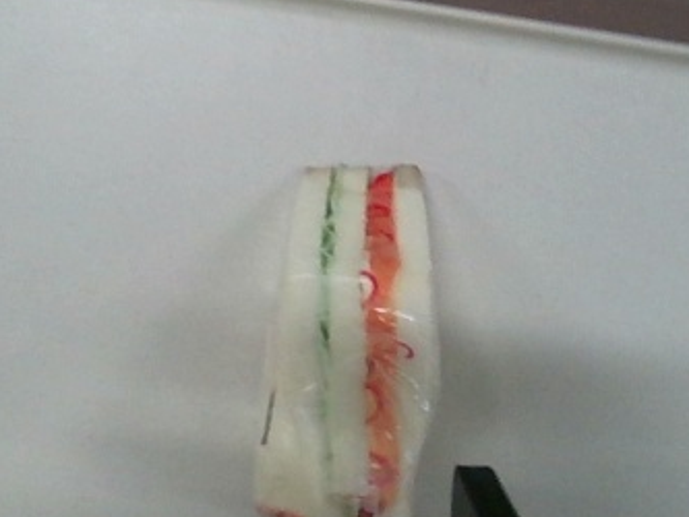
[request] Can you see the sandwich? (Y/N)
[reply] Y
